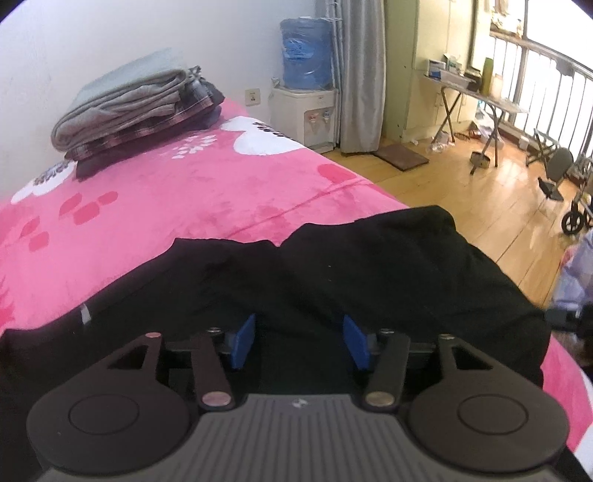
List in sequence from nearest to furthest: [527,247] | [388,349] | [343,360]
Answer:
[388,349]
[343,360]
[527,247]

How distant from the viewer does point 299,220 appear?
22.9 centimetres

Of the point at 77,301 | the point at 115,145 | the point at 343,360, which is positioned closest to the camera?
the point at 343,360

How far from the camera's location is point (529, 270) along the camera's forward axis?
3.007ft

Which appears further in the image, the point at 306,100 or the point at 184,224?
the point at 306,100

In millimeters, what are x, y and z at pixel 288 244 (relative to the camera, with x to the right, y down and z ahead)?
(-7, -6, 195)

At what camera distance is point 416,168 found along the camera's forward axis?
4.616 ft

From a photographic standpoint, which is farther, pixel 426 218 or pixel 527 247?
pixel 527 247

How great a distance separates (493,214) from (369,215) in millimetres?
1326

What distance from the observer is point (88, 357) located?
13.7 cm

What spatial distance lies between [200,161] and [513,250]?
1.296 meters

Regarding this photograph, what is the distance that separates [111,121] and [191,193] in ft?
0.729

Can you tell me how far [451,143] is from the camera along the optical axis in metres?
1.674

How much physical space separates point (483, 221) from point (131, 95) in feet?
4.581

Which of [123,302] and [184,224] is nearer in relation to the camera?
[123,302]

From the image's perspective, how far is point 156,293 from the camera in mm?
173

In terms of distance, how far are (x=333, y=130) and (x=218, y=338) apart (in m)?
1.500

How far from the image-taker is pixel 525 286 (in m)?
0.862

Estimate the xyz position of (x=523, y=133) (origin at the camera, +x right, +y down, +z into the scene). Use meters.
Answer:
(2.102, -1.127, 1.790)

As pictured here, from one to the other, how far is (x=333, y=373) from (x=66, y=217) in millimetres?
355

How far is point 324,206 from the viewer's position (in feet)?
0.800

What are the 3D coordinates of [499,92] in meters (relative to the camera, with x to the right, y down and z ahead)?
(1.119, -0.901, 1.057)

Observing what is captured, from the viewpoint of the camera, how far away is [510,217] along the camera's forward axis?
1.158 meters
